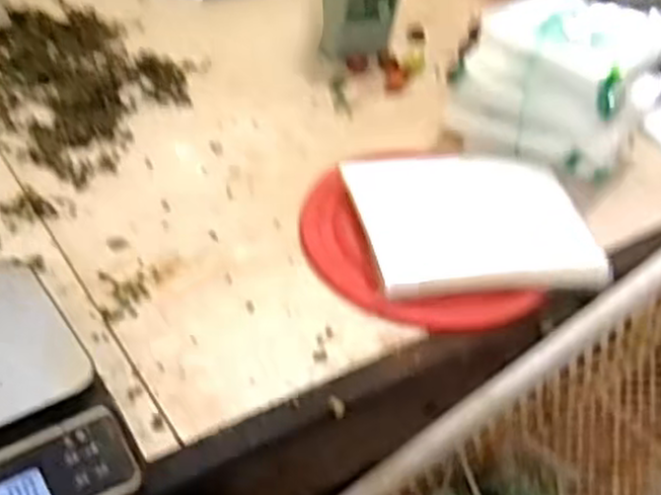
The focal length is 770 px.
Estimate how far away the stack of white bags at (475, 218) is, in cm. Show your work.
Edge pixels: (340, 166), (611, 280)
Real span ≈ 26.5 cm
Apparent span = √((611 − 340)² + (280 − 166)²) = 294 px
Distance from the camera = focal length × real span / apparent span = 770 × 26.5 / 294 = 69.4 cm
